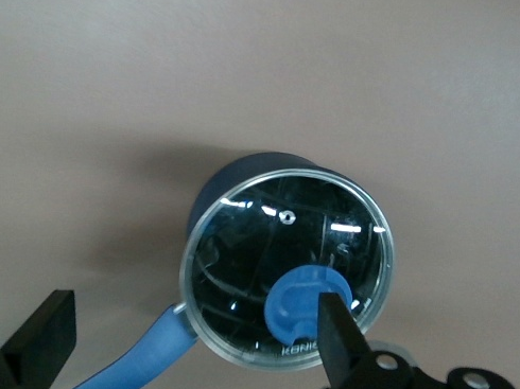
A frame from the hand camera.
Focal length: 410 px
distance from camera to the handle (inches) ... 13
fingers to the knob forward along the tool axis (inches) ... 4
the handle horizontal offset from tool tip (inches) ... left by 2
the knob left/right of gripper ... right
